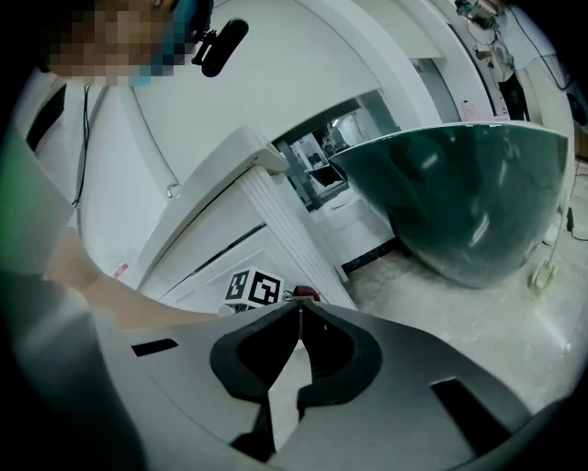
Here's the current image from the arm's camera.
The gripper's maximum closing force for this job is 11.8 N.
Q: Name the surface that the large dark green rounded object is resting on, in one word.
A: Floor
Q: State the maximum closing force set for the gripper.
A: 11.8 N
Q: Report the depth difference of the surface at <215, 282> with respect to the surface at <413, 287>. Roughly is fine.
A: -0.20 m
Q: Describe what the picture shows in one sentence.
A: A fisheye view over a gripper shows a cube with black-and-white square markers, white panelled furniture, a large dark green rounded object on a pale floor, and a person whose face is blurred at the top left.
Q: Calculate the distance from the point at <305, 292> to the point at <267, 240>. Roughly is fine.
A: 0.15 m
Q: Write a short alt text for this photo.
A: A tilted wide-angle view from a gripper shows a large glossy green object and white furniture in a room.
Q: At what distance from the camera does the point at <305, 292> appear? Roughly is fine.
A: 0.32 m
